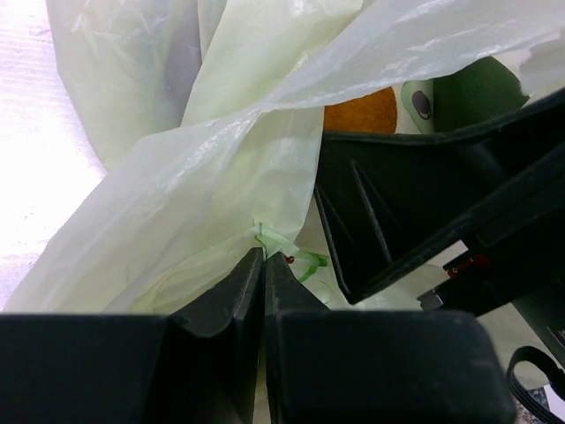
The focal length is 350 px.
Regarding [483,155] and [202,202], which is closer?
[483,155]

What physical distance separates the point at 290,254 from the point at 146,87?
0.113 meters

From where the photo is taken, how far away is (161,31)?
0.182 m

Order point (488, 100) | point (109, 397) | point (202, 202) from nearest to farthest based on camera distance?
point (109, 397) < point (202, 202) < point (488, 100)

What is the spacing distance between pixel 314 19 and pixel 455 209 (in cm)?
10.4

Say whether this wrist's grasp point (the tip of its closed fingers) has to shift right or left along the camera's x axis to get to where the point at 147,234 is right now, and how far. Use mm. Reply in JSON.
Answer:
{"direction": "left", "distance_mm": 50}

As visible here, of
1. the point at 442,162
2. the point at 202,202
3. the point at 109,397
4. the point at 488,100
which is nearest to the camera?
the point at 109,397

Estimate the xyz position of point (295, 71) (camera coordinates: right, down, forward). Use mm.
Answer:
(7, -60, 140)

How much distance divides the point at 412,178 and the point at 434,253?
1.03 inches

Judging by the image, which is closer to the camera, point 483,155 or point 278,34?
point 483,155

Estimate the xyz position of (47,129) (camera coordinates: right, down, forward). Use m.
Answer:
(-0.104, -0.040, 0.154)

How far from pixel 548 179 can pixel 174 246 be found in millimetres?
131

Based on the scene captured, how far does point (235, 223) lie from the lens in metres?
0.154

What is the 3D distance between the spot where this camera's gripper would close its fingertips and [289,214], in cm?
2.2

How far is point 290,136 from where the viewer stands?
14.8cm

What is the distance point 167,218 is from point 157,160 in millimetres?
25

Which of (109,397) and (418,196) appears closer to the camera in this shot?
(109,397)

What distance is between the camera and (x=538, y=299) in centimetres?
11.3

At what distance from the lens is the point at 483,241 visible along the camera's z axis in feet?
0.307

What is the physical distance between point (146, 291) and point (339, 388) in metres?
0.137

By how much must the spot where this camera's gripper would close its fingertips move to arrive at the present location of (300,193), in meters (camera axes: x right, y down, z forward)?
(0.015, -0.027, 0.004)

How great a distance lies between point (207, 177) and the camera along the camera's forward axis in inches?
5.69

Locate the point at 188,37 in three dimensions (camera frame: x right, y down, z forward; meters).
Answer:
(-0.050, -0.099, 0.188)

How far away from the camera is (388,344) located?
3.2 cm

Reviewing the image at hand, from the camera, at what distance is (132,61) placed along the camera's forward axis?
0.571 ft

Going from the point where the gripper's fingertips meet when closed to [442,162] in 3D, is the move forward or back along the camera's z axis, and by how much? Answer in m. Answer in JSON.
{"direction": "back", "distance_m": 0.044}

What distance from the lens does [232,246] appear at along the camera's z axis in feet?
0.495
